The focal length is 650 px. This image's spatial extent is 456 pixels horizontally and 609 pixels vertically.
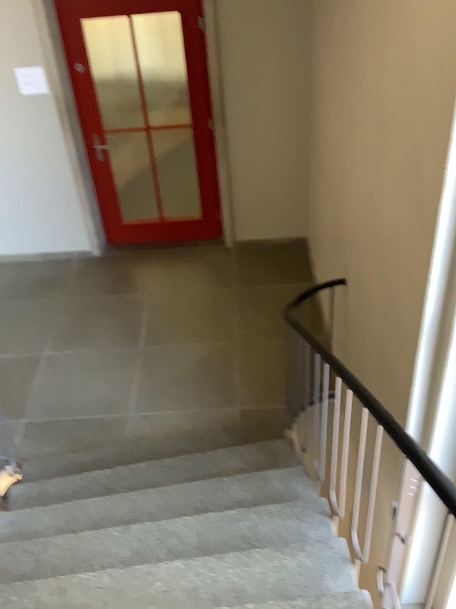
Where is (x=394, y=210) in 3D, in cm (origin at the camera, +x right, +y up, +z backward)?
(63, 36, -246)

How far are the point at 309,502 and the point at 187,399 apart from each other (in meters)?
1.54

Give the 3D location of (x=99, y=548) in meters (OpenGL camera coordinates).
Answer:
(-0.58, -1.10, -2.93)

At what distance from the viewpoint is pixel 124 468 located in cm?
381

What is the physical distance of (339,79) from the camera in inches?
145

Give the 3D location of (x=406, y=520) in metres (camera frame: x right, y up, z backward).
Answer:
(0.74, -0.90, -2.69)

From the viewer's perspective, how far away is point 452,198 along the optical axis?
1.93m

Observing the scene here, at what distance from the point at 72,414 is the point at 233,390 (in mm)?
1115

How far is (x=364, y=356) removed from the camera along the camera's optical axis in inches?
133

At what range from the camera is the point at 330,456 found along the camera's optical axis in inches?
114

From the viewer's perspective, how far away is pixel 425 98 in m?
2.02

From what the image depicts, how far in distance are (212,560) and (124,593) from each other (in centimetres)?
40

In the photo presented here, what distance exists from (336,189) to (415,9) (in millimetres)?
2015

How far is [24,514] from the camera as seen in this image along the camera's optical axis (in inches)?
132

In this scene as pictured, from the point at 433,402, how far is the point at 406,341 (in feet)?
0.81

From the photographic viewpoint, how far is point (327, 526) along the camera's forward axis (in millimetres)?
2859

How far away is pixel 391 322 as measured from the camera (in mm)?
2635

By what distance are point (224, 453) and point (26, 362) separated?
1.87 metres
